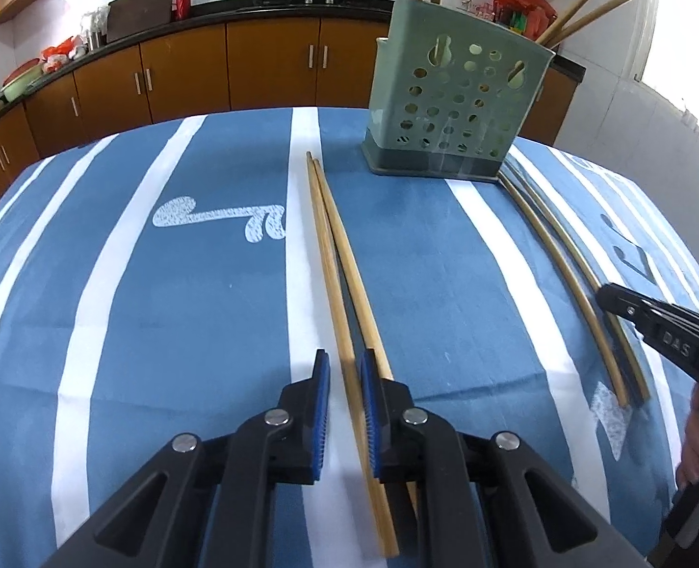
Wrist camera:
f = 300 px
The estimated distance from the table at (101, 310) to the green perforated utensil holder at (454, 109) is 0.271 m.
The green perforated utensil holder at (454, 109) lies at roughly 0.189 m from the camera.
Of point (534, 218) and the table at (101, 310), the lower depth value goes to the table at (101, 310).
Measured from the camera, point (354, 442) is 0.109 m away.
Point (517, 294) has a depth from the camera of 0.167 m.
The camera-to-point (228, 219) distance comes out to 0.181 m.
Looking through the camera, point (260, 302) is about 0.145 m away.
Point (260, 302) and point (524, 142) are 0.432 m apart.
